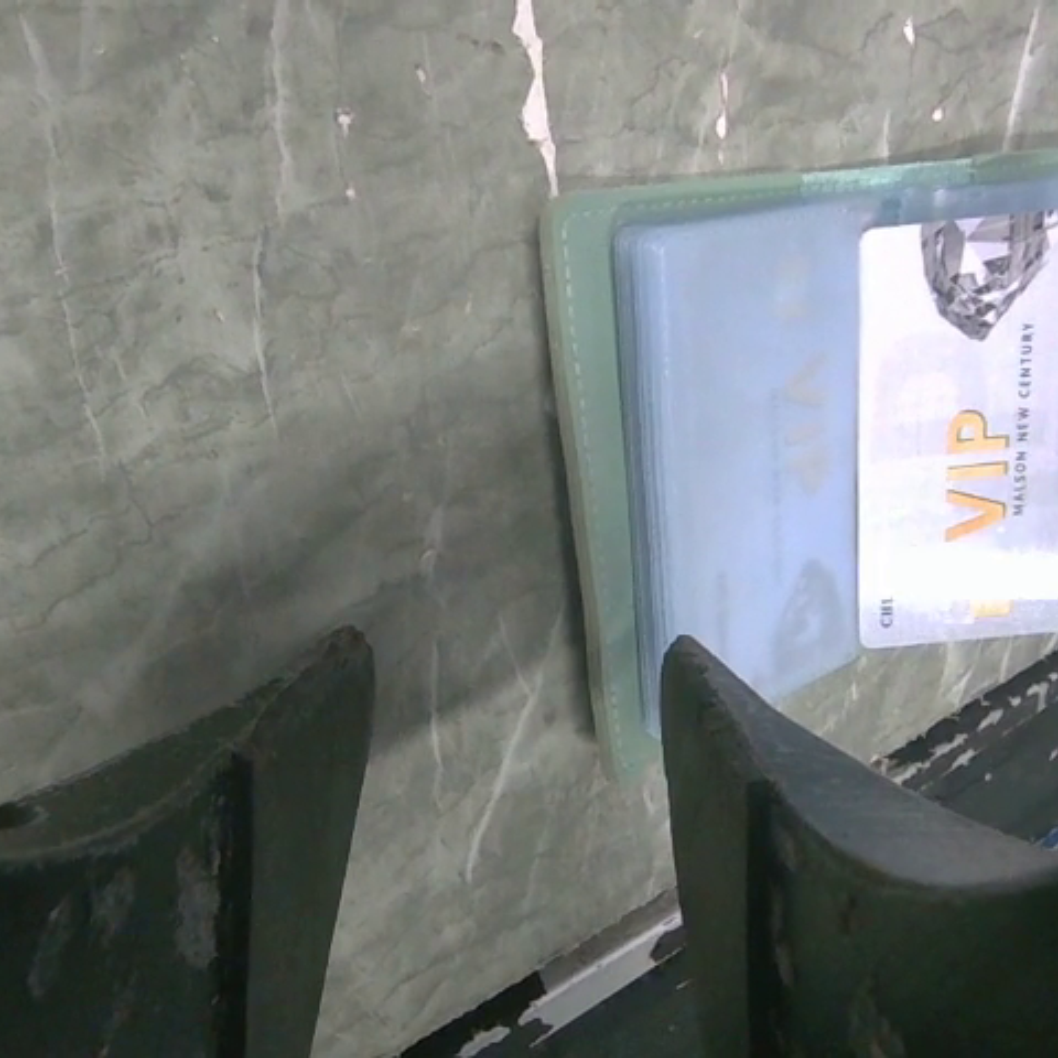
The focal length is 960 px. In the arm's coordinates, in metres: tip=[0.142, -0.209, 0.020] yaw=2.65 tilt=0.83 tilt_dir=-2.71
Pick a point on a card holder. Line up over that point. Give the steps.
Card holder: pixel (591, 474)
Going straight down, the gripper lands at: (466, 616)
Gap right in the picture: about 0.022 m
Gap up in the picture: about 0.023 m
Picture right, in the arm's axes = (cos(yaw), sin(yaw)) = (cos(2.65), sin(2.65)) = (-0.882, 0.472)
Picture up, in the arm's axes = (-sin(yaw), cos(yaw)) = (-0.472, -0.882)
Move = gap right * picture right + gap up * picture up = 0.022 * (-0.882, 0.472) + 0.023 * (-0.472, -0.882) = (-0.030, -0.010) m
New position = tip + move = (0.142, -0.209) + (-0.030, -0.010) = (0.112, -0.219) m
Distance to move = sqrt((-0.030)^2 + (-0.010)^2) = 0.032 m
Lined up before the move (within 0.02 m)? 0.032 >= 0.02, so no
